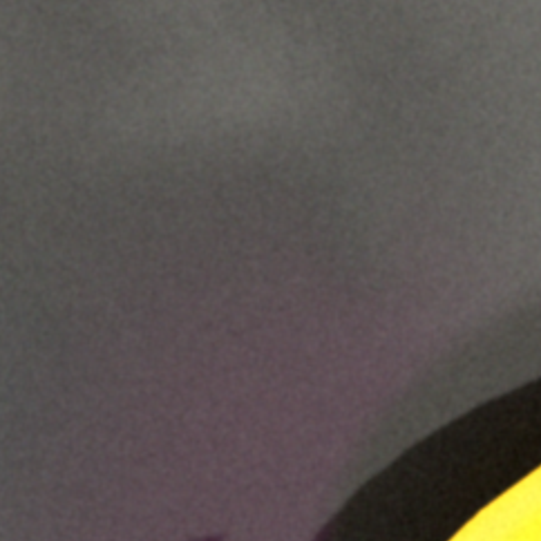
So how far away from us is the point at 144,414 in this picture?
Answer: 0.166 m
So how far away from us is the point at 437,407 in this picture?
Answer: 0.178 m
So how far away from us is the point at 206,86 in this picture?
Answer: 0.134 m
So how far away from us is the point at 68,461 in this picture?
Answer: 0.169 m
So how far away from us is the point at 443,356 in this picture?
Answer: 0.171 m
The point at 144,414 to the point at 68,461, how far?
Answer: 0.017 m
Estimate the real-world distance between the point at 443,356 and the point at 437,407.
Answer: 0.012 m
